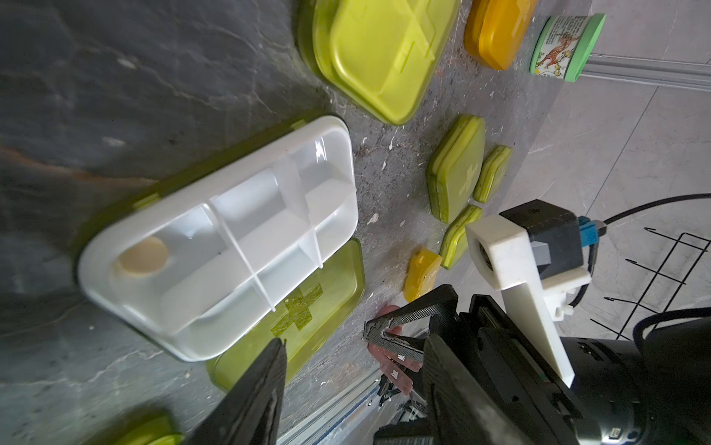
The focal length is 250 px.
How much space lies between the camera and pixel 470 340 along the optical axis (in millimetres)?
188

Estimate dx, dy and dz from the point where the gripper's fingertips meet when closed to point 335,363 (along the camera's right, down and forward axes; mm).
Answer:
(-18, 86, 144)

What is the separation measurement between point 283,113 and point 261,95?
10 mm

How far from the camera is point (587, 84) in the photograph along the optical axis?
652 millimetres

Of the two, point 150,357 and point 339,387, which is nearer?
point 150,357

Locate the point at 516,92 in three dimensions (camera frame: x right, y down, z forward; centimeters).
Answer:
(21.6, -15.0, 33.1)

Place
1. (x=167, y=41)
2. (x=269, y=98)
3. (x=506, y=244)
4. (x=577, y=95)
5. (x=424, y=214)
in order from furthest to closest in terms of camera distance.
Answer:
1. (x=577, y=95)
2. (x=424, y=214)
3. (x=506, y=244)
4. (x=269, y=98)
5. (x=167, y=41)

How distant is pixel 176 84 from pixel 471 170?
0.762 ft

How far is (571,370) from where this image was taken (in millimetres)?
128

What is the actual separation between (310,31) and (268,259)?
7.6 centimetres

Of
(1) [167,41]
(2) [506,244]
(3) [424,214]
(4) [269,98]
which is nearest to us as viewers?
(1) [167,41]

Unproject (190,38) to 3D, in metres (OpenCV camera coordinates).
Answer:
(-0.044, -0.044, 0.066)

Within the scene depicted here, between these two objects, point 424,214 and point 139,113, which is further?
point 424,214

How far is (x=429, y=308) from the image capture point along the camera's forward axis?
193 mm

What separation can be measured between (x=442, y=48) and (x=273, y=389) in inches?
5.92

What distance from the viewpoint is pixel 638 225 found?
0.570m

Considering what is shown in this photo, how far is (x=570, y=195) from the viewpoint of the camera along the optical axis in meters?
0.644

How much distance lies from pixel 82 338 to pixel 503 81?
36.1 centimetres

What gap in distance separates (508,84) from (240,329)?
0.347m

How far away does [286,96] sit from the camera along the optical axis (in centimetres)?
9.3

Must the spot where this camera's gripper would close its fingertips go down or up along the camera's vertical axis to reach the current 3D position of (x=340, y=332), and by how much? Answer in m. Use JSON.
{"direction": "down", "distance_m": 0.047}

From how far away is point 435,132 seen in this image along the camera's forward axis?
7.82 inches

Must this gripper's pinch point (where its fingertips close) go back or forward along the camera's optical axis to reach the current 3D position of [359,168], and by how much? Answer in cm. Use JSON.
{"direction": "forward", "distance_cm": 4.9}

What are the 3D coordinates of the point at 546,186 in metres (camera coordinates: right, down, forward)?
(0.523, -0.067, 0.675)

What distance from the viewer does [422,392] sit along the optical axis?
0.240 metres

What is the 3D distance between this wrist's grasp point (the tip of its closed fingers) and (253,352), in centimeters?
7.2

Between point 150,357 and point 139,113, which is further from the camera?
point 150,357
